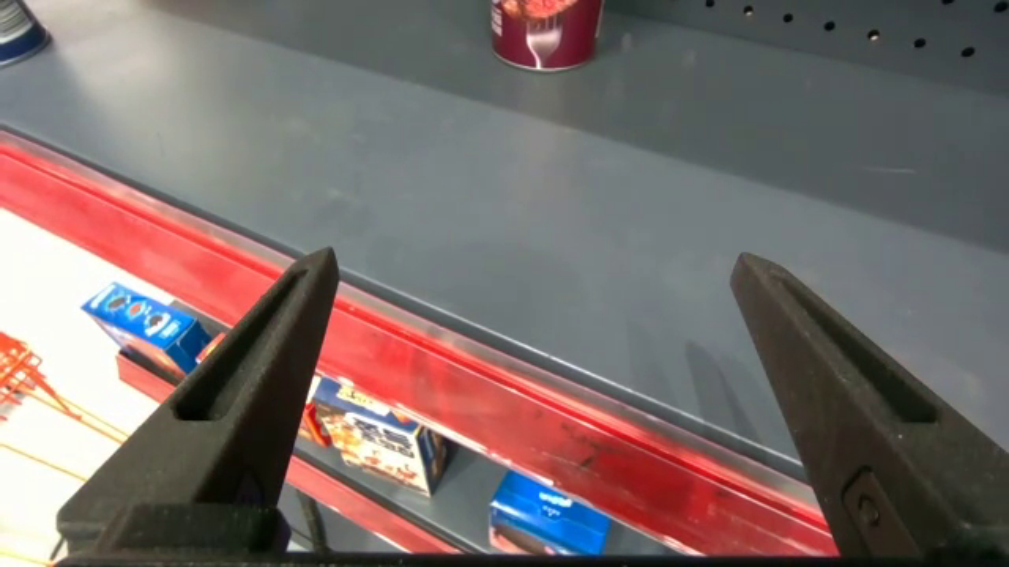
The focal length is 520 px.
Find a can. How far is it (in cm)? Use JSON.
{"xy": [544, 30], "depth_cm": 28.9}
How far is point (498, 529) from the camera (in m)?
0.442
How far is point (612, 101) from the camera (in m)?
0.276
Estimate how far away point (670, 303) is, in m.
0.191
